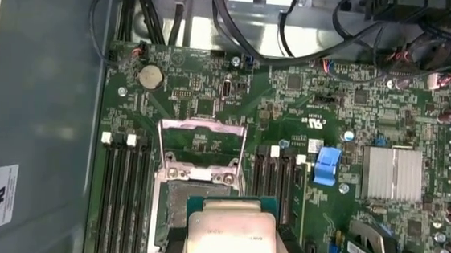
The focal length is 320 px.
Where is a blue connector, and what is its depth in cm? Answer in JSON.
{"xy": [325, 164], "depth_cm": 26.4}
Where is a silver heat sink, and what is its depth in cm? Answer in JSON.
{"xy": [391, 173], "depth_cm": 25.7}
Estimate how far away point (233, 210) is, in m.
0.156
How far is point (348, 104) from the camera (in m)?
0.273
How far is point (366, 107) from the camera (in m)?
0.272
